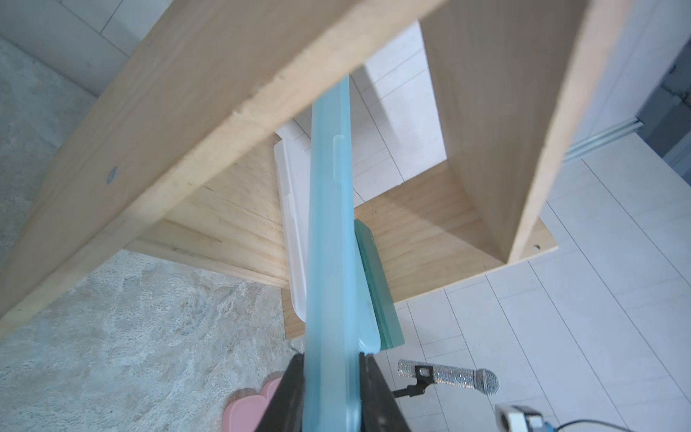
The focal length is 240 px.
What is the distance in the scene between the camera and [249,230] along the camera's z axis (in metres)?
0.201

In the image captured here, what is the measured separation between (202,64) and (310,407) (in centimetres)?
13.7

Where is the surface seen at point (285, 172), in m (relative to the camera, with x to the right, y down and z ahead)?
(-0.056, -0.056, 0.264)

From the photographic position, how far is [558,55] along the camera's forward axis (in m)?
0.094

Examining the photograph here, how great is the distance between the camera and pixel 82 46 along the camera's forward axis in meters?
0.309

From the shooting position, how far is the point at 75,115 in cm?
30.9

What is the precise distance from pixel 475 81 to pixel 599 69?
0.300ft

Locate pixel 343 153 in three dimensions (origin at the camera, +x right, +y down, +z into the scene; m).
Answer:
(0.003, -0.029, 0.103)

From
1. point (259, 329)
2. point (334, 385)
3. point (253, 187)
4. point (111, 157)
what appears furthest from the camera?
point (259, 329)

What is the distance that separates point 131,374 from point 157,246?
0.228m

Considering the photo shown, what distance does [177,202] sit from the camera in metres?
0.107

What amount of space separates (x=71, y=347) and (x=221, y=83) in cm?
30.0

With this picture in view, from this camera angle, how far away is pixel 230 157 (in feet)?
0.304

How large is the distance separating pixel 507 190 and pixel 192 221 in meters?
0.250

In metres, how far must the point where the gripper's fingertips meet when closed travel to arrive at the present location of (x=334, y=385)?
0.018

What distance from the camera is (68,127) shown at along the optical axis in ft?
0.980

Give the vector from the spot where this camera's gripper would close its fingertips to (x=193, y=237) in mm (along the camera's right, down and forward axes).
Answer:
(-91, -44, 59)

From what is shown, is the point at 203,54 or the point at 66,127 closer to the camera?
the point at 203,54

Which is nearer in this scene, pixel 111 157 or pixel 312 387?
pixel 312 387

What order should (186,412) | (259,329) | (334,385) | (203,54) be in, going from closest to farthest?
1. (334,385)
2. (203,54)
3. (186,412)
4. (259,329)

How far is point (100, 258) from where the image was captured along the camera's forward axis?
0.426ft

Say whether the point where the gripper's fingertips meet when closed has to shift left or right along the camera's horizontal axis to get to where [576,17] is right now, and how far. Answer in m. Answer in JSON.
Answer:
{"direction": "right", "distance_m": 0.079}

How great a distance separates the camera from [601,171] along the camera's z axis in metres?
0.681

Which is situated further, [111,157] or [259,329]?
[259,329]

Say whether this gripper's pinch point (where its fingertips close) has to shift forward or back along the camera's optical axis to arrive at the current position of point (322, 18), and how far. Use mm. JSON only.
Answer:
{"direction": "back", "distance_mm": 26}

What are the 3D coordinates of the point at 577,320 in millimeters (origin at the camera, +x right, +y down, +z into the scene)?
(631, 228, 628)

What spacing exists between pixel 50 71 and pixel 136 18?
0.424 ft
